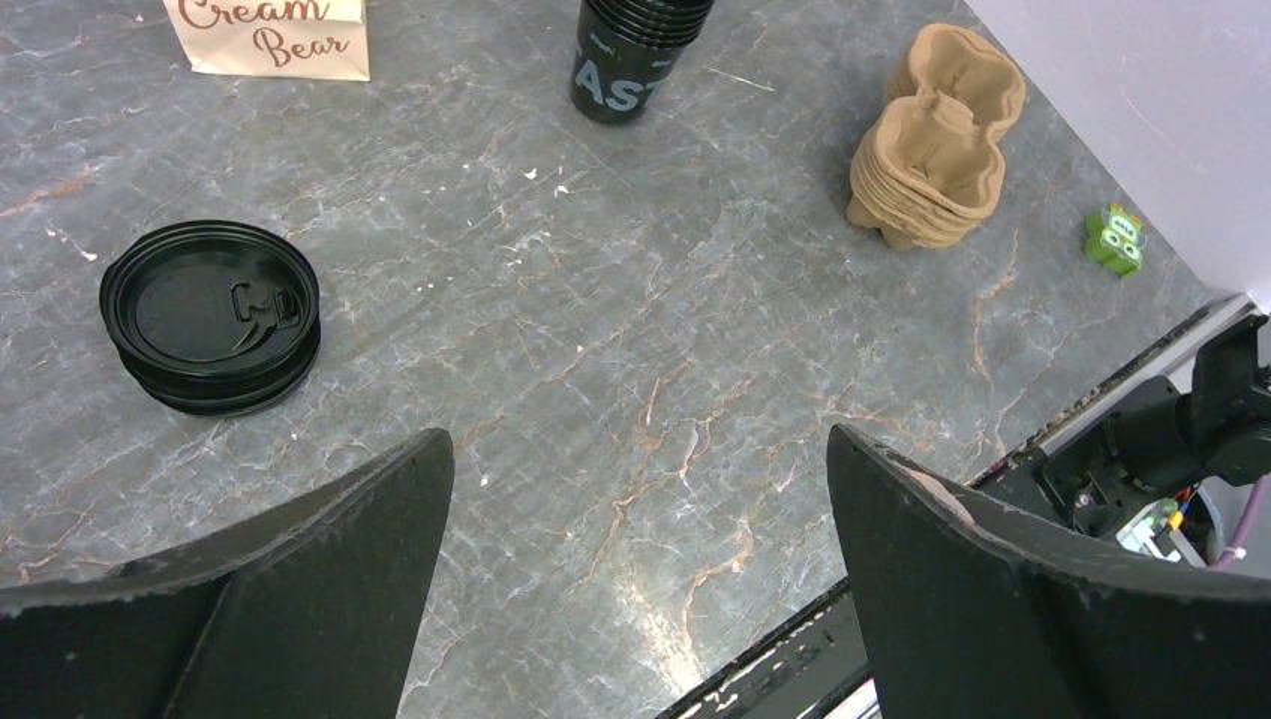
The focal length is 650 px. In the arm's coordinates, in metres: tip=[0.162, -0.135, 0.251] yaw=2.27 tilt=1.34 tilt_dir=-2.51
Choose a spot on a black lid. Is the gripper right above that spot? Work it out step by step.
Black lid: pixel (209, 288)
Spot straight below the gripper: (521, 576)
Error right in the picture ≈ -0.175 m
Error up in the picture ≈ 0.130 m
Picture right, in the arm's axes = (cos(yaw), sin(yaw)) = (cos(2.27), sin(2.27)) = (-0.644, 0.765)
Picture up, in the arm's axes = (-sin(yaw), cos(yaw)) = (-0.765, -0.644)
Move = error right × picture right + error up × picture up = -0.175 × (-0.644, 0.765) + 0.130 × (-0.765, -0.644) = (0.013, -0.218) m
Goal = tip + move = (0.162, -0.135) + (0.013, -0.218) = (0.175, -0.353) m
Distance to move = √(0.013² + (-0.218)²) = 0.218 m
Lined up (within 0.02 m)? 0.218 ≥ 0.02, so no
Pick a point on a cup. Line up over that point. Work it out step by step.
Cup: pixel (637, 33)
Spot straight below the gripper: (521, 576)
Error right in the picture ≈ 0.040 m
Error up in the picture ≈ 0.328 m
Picture right, in the arm's axes = (cos(yaw), sin(yaw)) = (cos(2.27), sin(2.27)) = (-0.644, 0.765)
Picture up, in the arm's axes = (-sin(yaw), cos(yaw)) = (-0.765, -0.644)
Move = error right × picture right + error up × picture up = 0.040 × (-0.644, 0.765) + 0.328 × (-0.765, -0.644) = (-0.277, -0.181) m
Goal = tip + move = (0.162, -0.135) + (-0.277, -0.181) = (-0.115, -0.316) m
Distance to move = √((-0.277)² + (-0.181)²) = 0.331 m
Lined up before the move (within 0.02 m)? 0.331 ≥ 0.02, so no
